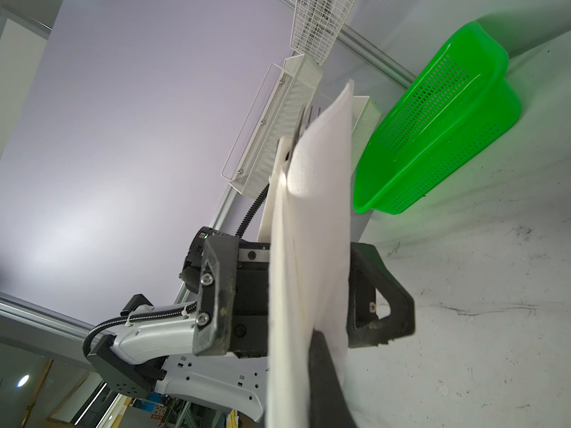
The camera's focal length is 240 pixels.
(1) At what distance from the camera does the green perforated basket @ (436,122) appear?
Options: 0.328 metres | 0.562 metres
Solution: 0.562 metres
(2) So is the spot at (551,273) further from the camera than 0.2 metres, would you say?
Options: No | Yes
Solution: Yes
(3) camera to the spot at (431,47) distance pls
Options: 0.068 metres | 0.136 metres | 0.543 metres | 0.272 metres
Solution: 0.543 metres
